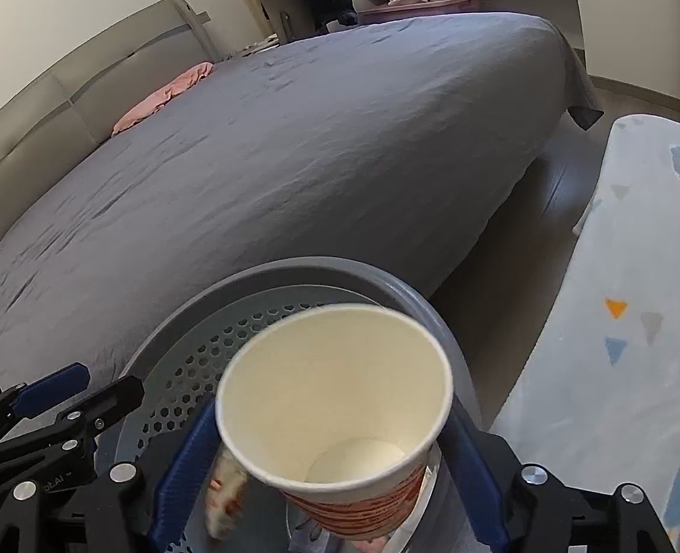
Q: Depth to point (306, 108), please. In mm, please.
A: 491 millimeters or so.
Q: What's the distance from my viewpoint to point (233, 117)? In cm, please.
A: The depth is 62.7 centimeters.
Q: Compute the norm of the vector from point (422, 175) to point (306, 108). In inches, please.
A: The distance is about 7.7 inches.
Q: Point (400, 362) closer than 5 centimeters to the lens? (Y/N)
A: N
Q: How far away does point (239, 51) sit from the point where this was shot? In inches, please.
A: Roughly 86.9 inches from the viewpoint.
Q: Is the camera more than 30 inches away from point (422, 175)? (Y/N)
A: N
